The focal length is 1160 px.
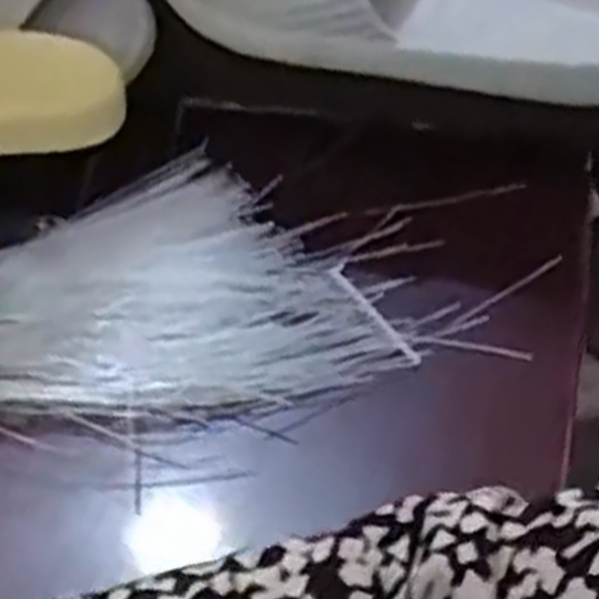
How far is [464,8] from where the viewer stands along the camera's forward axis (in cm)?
64.3

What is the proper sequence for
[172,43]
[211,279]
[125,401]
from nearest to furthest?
[125,401] → [211,279] → [172,43]

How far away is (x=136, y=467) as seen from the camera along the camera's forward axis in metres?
0.505

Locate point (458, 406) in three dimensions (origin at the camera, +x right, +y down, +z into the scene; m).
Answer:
(0.076, 0.051, 0.552)

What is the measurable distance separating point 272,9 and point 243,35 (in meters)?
0.021

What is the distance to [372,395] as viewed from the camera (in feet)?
1.780

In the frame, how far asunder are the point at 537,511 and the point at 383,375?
23.3 centimetres

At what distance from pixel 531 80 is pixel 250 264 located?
0.533ft

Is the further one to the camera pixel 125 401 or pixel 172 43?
pixel 172 43

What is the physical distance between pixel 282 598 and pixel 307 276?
0.279 metres

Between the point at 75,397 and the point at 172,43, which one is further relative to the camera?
the point at 172,43

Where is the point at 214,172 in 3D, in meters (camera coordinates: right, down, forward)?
(-0.046, -0.067, 0.629)

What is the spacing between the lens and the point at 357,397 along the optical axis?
540 millimetres

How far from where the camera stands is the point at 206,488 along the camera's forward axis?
1.664 ft

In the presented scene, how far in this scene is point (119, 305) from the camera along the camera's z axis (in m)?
0.567

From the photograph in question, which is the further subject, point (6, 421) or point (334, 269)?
point (334, 269)

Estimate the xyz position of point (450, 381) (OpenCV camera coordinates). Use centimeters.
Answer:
(7.2, 3.9, 55.0)

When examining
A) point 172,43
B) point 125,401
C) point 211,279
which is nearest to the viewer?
point 125,401

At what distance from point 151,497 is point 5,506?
0.066 metres

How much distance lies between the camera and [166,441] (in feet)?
1.701

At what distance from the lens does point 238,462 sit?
51.6 cm

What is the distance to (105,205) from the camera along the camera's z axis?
24.52 inches

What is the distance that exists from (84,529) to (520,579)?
260 mm
